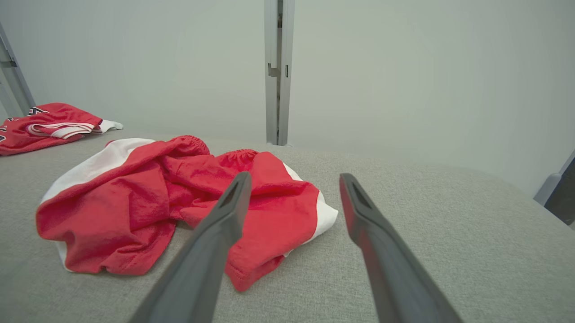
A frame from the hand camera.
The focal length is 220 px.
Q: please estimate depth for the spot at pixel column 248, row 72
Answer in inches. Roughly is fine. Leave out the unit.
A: 27
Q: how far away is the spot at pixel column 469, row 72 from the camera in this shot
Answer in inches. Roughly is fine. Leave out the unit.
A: 24
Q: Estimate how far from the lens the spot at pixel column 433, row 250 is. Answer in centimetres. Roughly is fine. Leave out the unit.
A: 25
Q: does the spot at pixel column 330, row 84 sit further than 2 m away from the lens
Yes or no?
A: no
